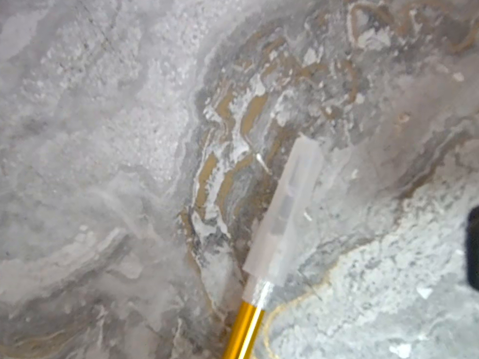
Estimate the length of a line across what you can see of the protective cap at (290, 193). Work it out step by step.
Real span: about 4.4 cm
Edges: (262, 279), (309, 138)
Span in the image = sqrt((309 - 262)^2 + (279 - 138)^2) = 149 px
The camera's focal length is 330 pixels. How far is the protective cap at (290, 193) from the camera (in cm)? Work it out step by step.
Depth = focal length * real span / span in the image = 330 * 4.4 / 149 = 9.7 cm
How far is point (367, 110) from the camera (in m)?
0.11
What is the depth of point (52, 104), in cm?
9.5
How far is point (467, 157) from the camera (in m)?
0.11
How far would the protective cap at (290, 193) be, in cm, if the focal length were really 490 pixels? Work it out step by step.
Depth = focal length * real span / span in the image = 490 * 4.4 / 149 = 14.5 cm
